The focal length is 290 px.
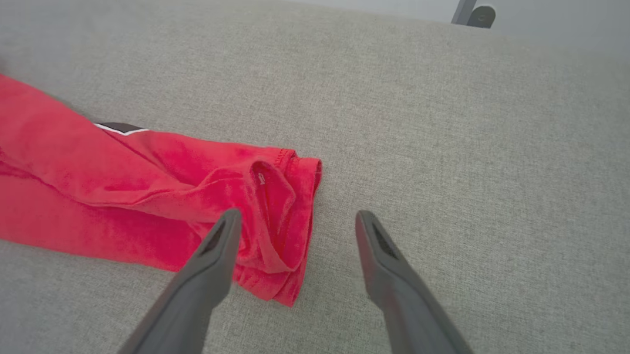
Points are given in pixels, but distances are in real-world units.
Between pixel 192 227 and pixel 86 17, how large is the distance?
1.115 feet

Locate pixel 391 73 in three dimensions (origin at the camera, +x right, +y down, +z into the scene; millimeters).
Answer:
(69, -94, 264)

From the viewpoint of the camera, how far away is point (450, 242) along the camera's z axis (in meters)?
0.193

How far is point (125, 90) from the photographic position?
0.247m

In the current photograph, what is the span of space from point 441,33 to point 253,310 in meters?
0.313

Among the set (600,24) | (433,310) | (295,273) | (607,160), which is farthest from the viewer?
(600,24)

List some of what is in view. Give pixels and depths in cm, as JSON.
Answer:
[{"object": "hem", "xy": [277, 221], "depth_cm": 16.5}]

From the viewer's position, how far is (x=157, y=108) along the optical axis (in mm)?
237

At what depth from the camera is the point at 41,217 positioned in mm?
186

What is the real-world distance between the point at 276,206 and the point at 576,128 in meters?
0.255

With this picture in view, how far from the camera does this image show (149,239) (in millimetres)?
178

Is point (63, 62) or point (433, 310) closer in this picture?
point (433, 310)

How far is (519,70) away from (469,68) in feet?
0.163

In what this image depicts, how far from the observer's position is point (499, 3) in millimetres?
532

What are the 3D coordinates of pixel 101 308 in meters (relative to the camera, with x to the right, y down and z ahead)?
(-0.133, 0.083, 0.173)

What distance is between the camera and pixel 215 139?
223 mm

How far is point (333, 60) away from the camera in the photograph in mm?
272

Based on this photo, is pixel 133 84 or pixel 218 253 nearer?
pixel 218 253
